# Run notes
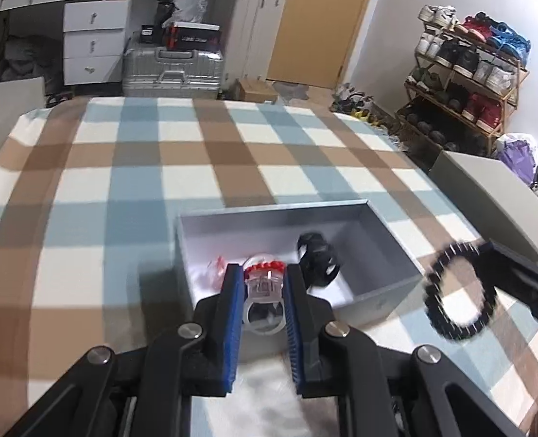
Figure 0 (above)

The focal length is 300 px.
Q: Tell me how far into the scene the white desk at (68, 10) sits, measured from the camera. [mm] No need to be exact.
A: 936 mm
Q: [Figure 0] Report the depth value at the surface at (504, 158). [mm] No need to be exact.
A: 1052 mm
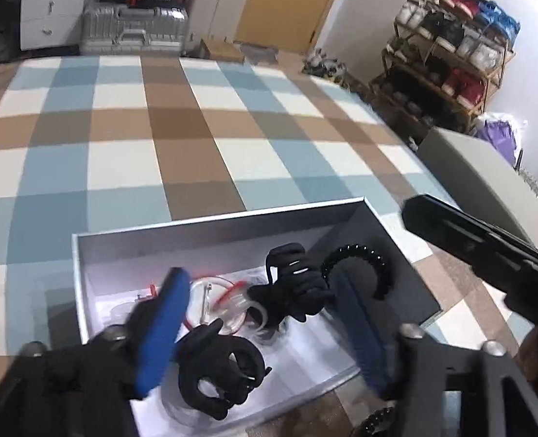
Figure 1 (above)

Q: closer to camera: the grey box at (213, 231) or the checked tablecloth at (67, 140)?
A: The grey box
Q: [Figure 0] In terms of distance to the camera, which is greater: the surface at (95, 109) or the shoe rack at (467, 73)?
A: The shoe rack at (467, 73)
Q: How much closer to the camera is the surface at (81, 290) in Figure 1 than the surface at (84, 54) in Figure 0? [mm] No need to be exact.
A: 1046 mm
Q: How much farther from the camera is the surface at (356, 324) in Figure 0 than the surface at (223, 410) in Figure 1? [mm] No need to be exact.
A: 109 mm
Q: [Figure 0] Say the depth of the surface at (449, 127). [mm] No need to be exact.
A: 1403 mm
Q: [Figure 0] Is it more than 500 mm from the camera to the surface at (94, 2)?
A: Yep
